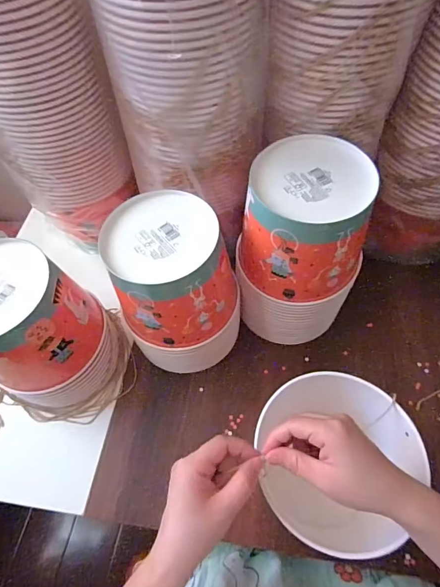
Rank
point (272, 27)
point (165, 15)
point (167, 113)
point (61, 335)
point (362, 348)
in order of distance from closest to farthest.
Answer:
point (165, 15) < point (272, 27) < point (167, 113) < point (61, 335) < point (362, 348)

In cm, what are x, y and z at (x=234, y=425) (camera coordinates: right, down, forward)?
(2.0, 18.2, 49.7)

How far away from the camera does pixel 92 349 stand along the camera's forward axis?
19.03 inches

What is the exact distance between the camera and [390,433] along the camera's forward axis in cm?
37.1

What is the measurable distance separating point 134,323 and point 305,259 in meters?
0.22

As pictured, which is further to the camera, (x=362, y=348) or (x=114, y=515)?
(x=362, y=348)

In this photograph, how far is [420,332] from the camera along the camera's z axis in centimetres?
55.3

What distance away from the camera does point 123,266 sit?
376mm

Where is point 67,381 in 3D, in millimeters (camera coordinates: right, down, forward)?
(-199, 114, 470)

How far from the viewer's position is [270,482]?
448mm

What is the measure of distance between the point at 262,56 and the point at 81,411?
497mm

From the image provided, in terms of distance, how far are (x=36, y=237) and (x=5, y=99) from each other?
1.175 feet

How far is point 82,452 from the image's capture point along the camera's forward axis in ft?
1.60

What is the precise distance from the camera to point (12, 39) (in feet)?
1.17

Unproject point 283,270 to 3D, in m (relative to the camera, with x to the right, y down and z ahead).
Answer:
(0.071, -0.026, 0.402)

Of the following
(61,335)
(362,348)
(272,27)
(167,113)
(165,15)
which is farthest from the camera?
(362,348)

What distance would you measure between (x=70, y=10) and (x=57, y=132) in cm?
13.1

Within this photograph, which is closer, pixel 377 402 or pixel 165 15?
pixel 165 15

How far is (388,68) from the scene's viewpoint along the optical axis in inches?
13.82

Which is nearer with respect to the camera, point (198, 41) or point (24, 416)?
point (198, 41)

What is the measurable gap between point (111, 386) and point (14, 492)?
173 mm

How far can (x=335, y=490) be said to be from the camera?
282mm

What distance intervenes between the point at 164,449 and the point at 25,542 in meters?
0.32
